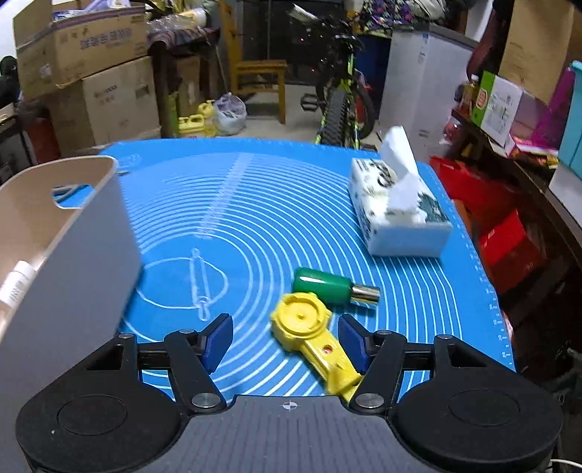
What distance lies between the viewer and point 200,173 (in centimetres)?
40.9

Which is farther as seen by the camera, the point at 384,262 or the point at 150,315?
the point at 384,262

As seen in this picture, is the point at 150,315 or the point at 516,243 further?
the point at 516,243

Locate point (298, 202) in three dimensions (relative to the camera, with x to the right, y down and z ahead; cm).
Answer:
(0.9, -4.4, 35.9)

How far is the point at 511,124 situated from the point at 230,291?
2.944 feet

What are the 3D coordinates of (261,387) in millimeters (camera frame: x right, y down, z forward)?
(-22, 112, 184)

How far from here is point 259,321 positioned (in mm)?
229

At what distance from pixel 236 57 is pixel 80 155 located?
1.338 m

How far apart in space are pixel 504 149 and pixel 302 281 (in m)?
0.828

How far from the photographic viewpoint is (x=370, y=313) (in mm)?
238

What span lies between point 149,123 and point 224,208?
96.7 cm

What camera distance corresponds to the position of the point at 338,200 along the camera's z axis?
0.368 meters

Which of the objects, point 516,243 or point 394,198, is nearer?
point 394,198

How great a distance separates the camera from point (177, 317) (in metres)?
0.225

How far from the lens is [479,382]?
0.052 m

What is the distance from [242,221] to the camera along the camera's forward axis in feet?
1.072

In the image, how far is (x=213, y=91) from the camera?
1.653 metres

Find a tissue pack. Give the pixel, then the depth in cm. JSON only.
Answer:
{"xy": [397, 215], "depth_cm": 26.4}

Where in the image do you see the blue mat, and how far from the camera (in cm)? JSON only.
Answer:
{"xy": [276, 203], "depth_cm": 35.5}
